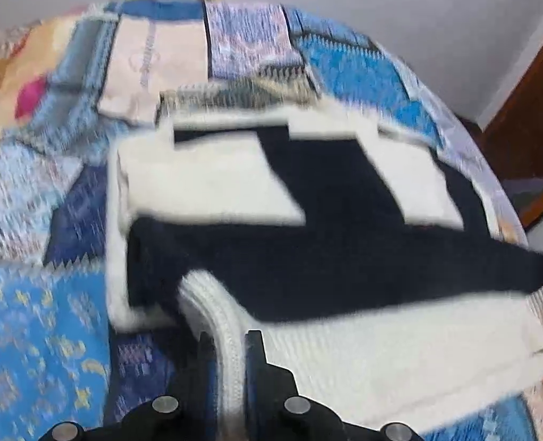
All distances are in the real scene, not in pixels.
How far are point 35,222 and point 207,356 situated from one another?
23.5 cm

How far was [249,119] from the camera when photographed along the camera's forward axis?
29.4cm

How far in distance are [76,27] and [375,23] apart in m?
1.459

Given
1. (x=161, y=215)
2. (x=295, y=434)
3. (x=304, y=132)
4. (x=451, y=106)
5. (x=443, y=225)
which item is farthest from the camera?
(x=451, y=106)

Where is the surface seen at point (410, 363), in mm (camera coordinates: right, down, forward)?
(82, 78, 162)

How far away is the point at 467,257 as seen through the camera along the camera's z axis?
0.754 ft

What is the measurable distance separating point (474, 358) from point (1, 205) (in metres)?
0.395

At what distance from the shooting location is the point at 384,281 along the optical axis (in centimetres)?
19.2

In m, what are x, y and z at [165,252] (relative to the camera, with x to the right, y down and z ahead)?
(-0.053, 0.016, 0.157)

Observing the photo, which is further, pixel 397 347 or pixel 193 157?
pixel 193 157

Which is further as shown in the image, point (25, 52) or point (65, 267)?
point (25, 52)

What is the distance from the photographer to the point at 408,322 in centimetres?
17.9

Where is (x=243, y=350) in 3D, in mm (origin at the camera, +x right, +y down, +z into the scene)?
(-9, 45, 107)

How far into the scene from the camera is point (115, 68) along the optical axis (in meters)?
0.442

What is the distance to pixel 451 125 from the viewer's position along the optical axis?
64.5cm

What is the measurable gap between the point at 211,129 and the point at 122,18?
0.432m

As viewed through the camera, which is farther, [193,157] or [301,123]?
[301,123]

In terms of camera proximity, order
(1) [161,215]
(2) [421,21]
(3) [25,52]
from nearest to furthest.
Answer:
(1) [161,215] → (3) [25,52] → (2) [421,21]

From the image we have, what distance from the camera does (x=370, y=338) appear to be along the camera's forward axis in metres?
0.168

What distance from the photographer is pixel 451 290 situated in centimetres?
20.6

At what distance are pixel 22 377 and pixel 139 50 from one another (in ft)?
1.677

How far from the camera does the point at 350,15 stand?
53.11 inches

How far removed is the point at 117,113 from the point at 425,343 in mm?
435
